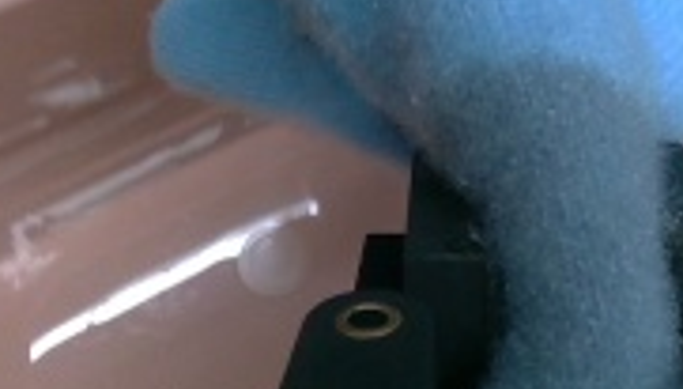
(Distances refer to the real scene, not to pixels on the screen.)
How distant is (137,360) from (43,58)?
0.227 ft

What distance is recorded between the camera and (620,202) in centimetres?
8.0

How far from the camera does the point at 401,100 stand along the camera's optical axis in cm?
9.4

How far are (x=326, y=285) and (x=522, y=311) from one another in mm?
121

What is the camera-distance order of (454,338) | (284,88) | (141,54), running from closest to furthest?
(454,338)
(284,88)
(141,54)

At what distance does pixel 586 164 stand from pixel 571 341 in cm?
1.8

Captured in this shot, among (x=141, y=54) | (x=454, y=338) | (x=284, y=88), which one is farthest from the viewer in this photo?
(x=141, y=54)

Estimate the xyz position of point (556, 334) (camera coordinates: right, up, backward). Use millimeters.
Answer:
(20, -13, -75)

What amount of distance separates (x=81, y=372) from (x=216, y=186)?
1.97 inches

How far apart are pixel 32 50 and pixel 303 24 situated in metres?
0.09

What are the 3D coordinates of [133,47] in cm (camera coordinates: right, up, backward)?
(-4.4, 3.2, -18.6)

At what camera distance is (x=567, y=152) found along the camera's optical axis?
0.267ft

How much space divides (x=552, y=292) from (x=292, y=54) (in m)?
0.05

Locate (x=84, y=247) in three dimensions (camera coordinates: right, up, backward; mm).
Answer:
(-58, -12, -203)

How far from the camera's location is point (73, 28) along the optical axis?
173 millimetres

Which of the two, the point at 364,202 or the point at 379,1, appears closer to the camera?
the point at 379,1

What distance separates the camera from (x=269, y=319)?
19.5cm

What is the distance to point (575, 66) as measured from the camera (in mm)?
84

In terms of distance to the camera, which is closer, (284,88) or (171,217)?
(284,88)

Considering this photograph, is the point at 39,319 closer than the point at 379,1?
No

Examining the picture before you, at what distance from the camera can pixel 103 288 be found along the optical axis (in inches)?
7.88

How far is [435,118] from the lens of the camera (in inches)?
3.52

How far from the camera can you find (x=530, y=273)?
0.08 meters
